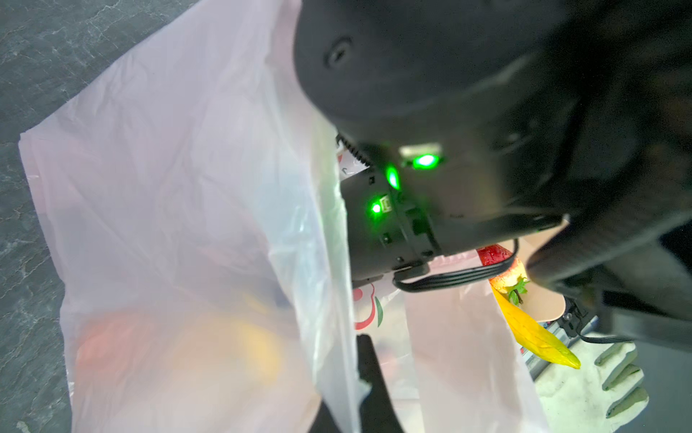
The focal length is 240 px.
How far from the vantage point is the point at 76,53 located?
0.926 feet

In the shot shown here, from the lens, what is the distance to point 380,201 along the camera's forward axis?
107 millimetres

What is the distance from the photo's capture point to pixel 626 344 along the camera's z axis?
38.9 cm

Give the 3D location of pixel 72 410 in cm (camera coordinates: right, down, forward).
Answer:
(-25.2, 16.7, 22.1)

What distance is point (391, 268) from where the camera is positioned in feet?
0.392

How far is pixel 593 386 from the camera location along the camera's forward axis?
1.212 ft

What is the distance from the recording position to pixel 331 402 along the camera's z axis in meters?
0.064

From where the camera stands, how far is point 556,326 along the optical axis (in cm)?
36.7

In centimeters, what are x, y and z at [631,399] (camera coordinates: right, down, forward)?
(43.5, 26.8, 37.4)

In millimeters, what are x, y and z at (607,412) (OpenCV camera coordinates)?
(394, 284, 370)

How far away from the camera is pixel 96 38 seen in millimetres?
290

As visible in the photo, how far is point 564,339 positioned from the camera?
371 millimetres
